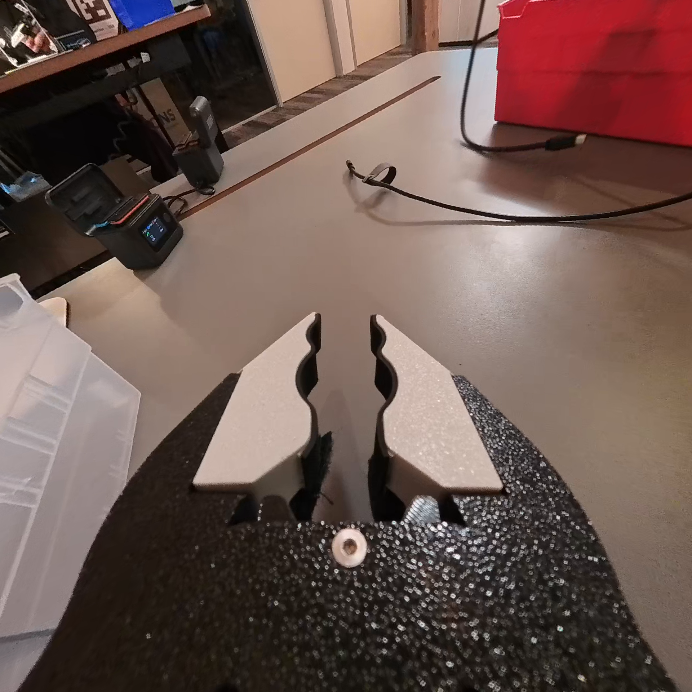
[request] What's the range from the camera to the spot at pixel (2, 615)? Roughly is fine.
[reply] The camera is 4 in from the spot at pixel (2, 615).
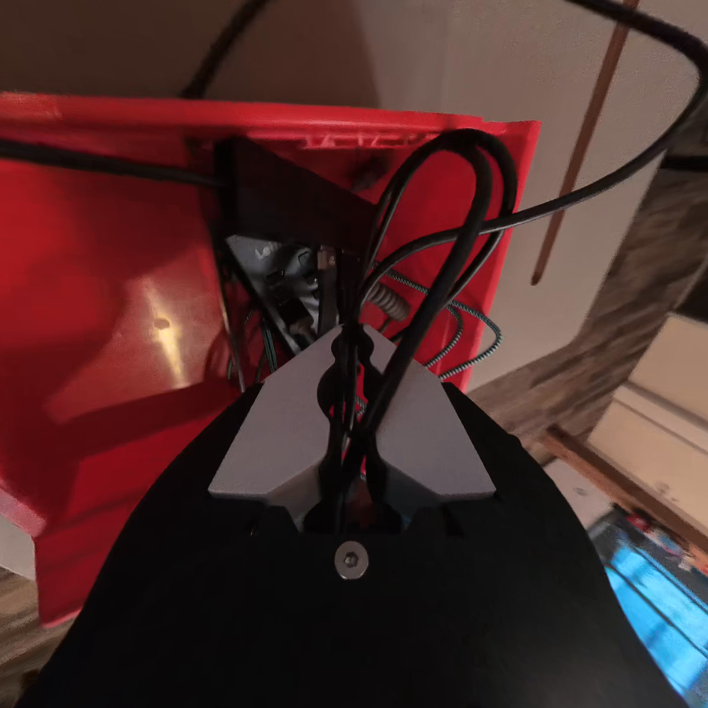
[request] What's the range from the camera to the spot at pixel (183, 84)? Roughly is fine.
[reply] The camera is 6 in from the spot at pixel (183, 84).
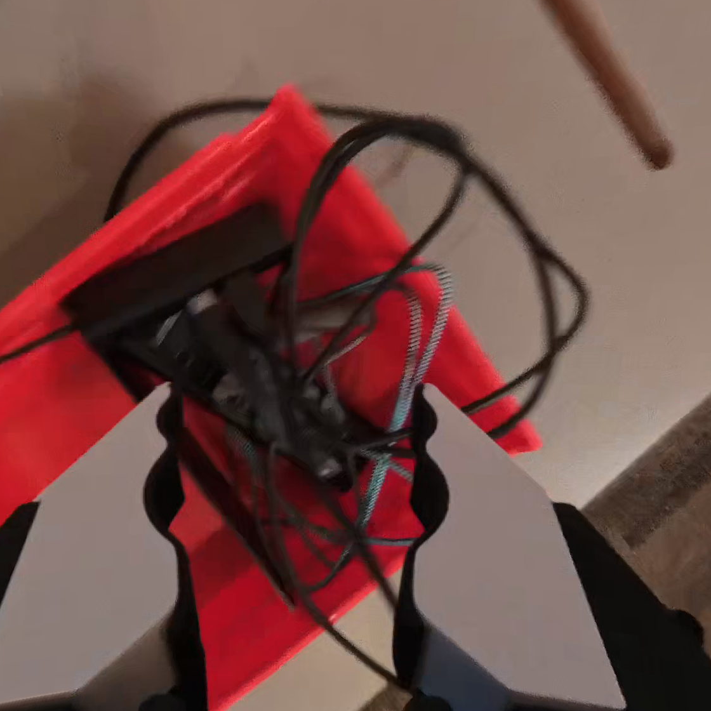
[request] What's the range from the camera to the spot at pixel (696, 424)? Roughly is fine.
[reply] The camera is 49 in from the spot at pixel (696, 424).
